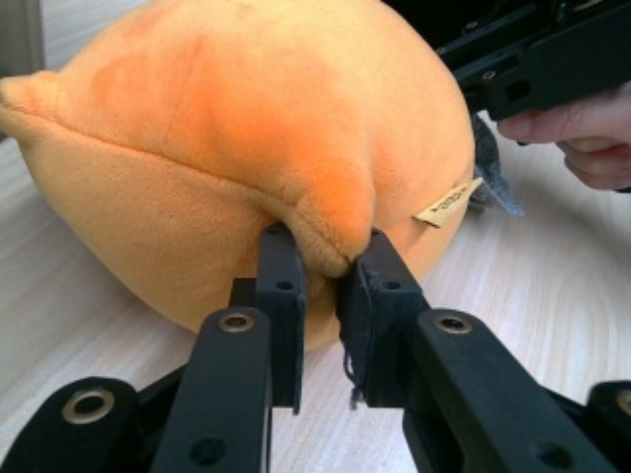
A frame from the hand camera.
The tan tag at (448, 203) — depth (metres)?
Depth: 0.125m.
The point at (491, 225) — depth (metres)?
Depth: 0.247m.
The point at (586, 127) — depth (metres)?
Depth: 0.187m.
